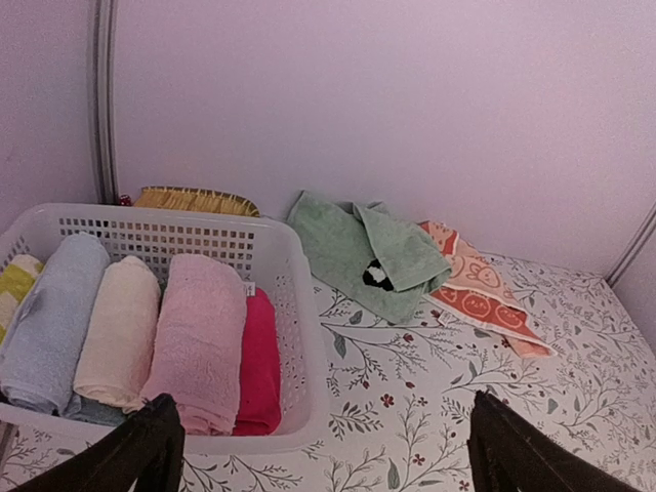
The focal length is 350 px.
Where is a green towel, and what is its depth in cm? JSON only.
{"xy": [342, 241], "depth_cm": 54.4}
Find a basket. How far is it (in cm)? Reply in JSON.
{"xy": [260, 248], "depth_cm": 40.7}
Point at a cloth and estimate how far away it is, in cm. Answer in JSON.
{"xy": [197, 359], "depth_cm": 22.9}
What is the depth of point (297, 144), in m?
0.52
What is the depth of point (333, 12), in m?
0.40
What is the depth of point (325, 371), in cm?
26.7
